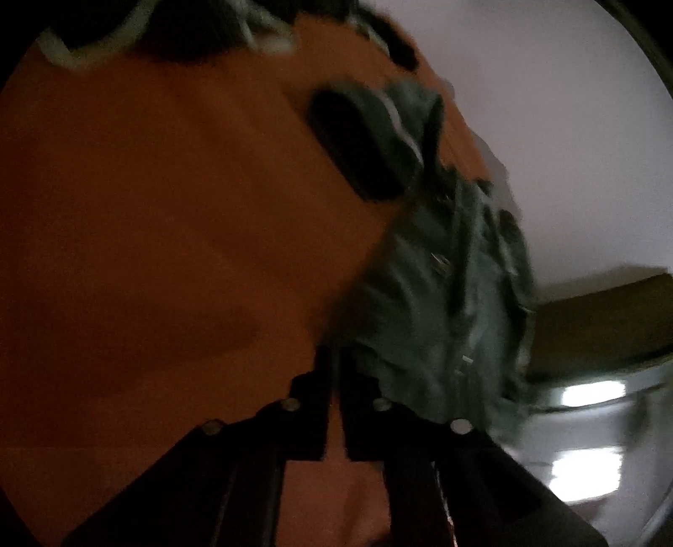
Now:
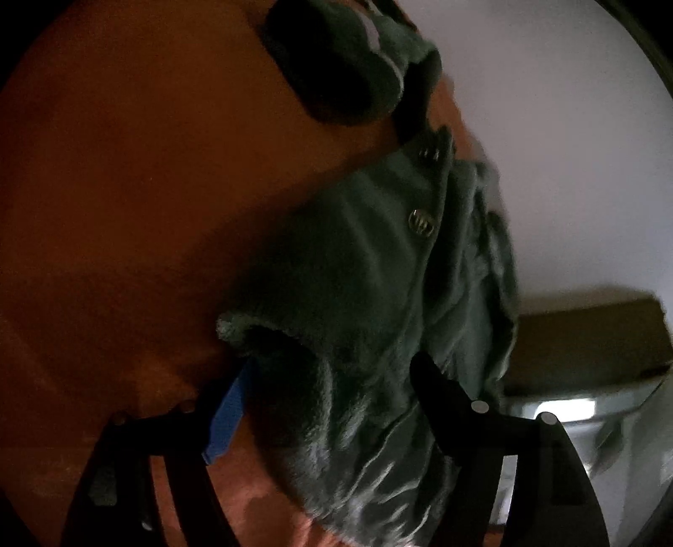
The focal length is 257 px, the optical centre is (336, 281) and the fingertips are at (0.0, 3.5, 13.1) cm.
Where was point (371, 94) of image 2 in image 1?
[400, 181]
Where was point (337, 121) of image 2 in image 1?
[377, 199]
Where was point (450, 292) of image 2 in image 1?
[466, 307]
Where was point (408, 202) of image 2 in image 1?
[429, 247]
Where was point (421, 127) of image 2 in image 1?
[436, 176]
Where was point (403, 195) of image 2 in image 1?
[426, 243]
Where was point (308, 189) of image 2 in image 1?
[366, 263]
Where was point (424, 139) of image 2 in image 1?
[437, 182]
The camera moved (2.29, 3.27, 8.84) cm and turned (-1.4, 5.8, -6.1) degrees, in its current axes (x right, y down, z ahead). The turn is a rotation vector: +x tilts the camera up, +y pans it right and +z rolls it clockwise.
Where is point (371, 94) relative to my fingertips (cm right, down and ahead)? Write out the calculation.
Same point in image 1: (400, 181)
Lens distortion: too large to triangulate
Estimated depth ≈ 13.7 cm
Right of the camera ≈ 2.3 cm
Down from the camera ≈ -12.5 cm
From the fingertips = (right, down, depth) − fingertips = (2.3, -12.5, 13.7) − (0.0, 3.5, 13.1) = (2.3, -16.0, 0.6) cm
Between the fingers? no
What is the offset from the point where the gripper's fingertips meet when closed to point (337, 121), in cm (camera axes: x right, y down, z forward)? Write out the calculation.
Same point in image 1: (377, 199)
Lens distortion: too large to triangulate
Estimated depth ≈ 16.4 cm
Right of the camera ≈ 0.0 cm
Down from the camera ≈ -11.8 cm
From the fingertips = (right, down, depth) − fingertips = (0.0, -11.8, 16.4) − (0.0, 3.5, 13.1) = (0.0, -15.3, 3.3) cm
Between the fingers? no
